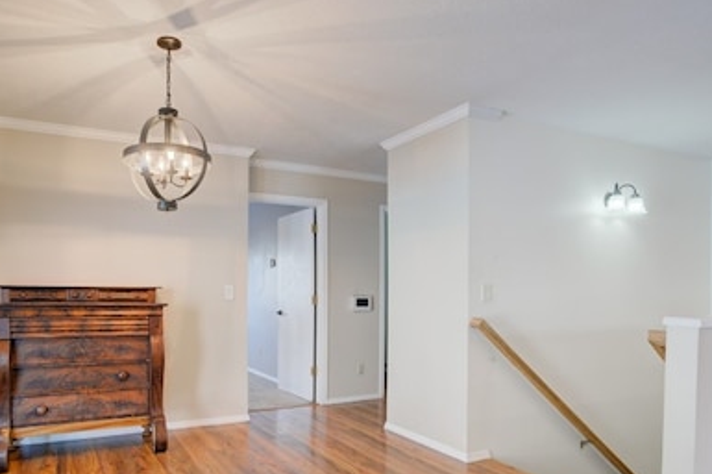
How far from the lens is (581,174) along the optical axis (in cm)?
413

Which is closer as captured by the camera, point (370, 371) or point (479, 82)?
point (479, 82)

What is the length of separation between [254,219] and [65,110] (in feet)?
11.7

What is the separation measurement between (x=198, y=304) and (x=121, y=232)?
0.85 metres

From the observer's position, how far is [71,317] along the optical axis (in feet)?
9.21

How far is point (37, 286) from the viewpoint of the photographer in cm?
290

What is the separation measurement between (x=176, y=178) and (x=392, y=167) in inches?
86.5

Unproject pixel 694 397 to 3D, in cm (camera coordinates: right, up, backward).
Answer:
(145, -72, -228)

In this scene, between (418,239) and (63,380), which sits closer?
(63,380)

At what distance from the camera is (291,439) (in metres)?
3.46

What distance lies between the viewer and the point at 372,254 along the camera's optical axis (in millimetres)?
5193

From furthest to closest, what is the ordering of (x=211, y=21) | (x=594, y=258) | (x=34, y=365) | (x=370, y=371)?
(x=370, y=371) > (x=594, y=258) > (x=34, y=365) > (x=211, y=21)

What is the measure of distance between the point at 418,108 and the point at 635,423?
326 cm

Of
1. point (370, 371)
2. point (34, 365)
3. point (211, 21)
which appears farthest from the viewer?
point (370, 371)

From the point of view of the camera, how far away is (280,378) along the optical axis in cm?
539

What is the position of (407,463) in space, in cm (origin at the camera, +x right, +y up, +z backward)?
(33, -154, -311)

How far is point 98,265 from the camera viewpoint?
11.2ft

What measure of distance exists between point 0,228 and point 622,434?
521cm

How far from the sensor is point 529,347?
12.0 ft

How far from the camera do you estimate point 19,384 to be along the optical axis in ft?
8.56

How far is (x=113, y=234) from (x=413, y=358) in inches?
101

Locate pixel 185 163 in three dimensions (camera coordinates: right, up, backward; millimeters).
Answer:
(-830, 345, -2211)

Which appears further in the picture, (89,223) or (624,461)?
(624,461)
